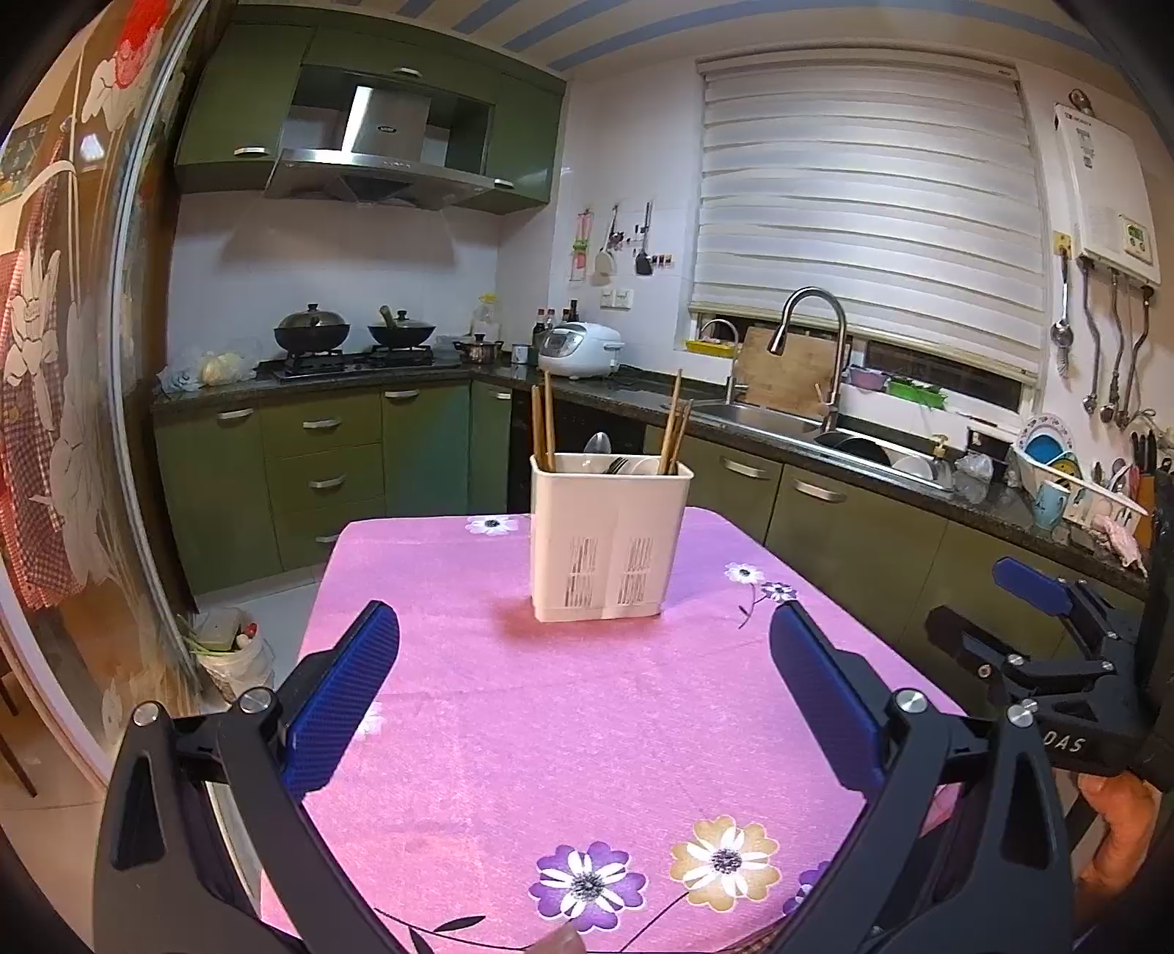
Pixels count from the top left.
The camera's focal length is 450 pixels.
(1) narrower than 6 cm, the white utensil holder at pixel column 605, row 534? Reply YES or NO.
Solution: NO.
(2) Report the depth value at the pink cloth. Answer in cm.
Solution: 29.3 cm.
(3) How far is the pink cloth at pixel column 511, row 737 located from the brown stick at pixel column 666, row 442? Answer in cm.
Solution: 30.0 cm.
